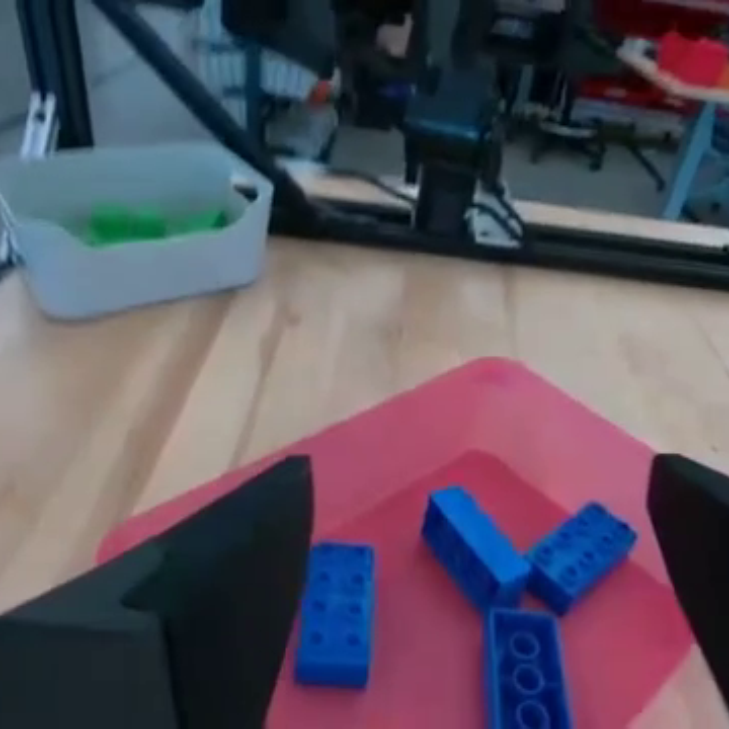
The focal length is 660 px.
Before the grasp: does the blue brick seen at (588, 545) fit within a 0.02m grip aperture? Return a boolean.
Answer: false
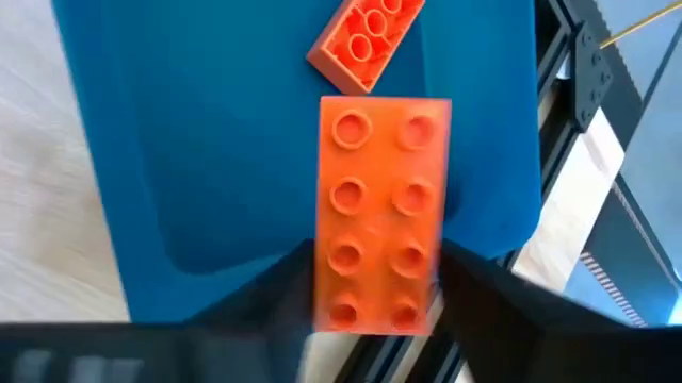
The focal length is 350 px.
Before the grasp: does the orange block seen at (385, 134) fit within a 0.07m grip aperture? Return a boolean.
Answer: true
